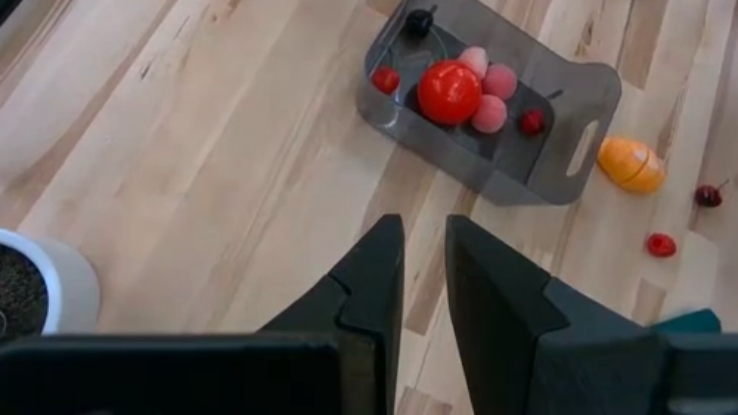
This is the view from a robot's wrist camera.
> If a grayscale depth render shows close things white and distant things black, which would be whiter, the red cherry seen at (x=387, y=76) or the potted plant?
the potted plant
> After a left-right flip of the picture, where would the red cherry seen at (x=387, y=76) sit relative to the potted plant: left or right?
left
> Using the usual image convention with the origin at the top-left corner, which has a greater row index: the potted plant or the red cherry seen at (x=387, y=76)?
the potted plant
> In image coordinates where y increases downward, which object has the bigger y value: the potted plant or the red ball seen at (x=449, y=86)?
the potted plant
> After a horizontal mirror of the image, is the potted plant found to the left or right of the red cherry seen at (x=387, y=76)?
right
